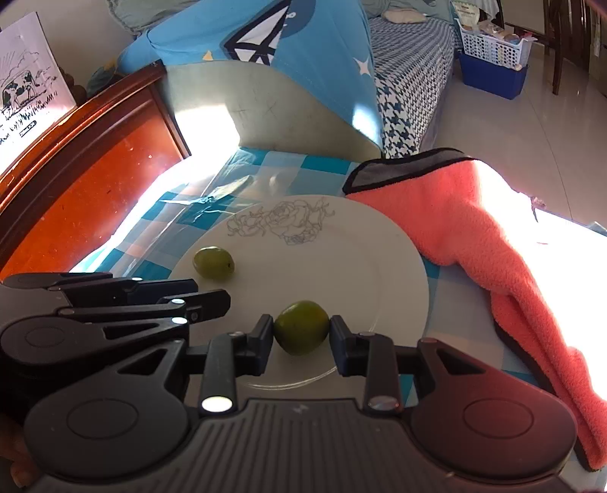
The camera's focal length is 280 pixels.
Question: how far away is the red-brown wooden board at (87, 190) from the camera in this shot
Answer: ~29.7 centimeters

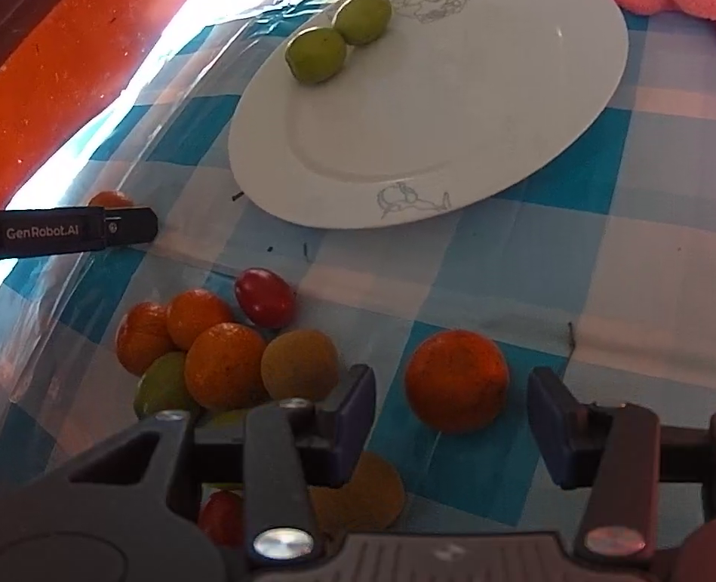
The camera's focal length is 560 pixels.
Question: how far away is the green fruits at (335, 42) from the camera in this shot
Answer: ~28.0 centimeters

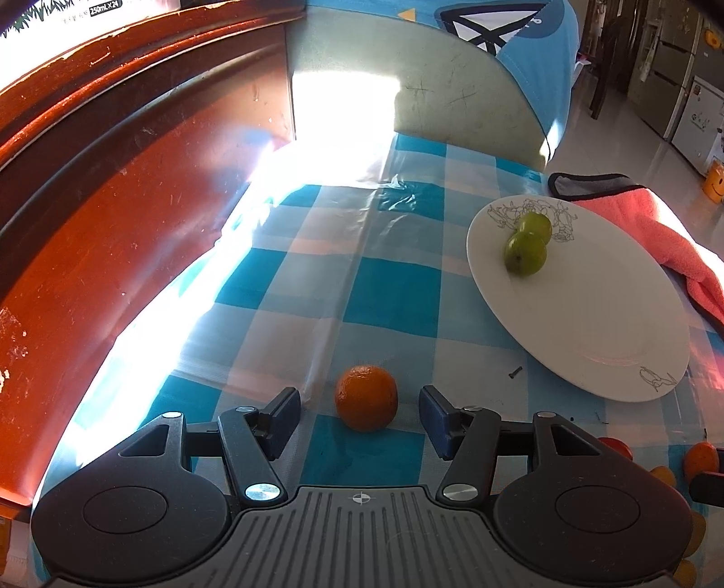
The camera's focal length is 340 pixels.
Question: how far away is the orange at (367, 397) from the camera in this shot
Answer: ~14.4 centimeters

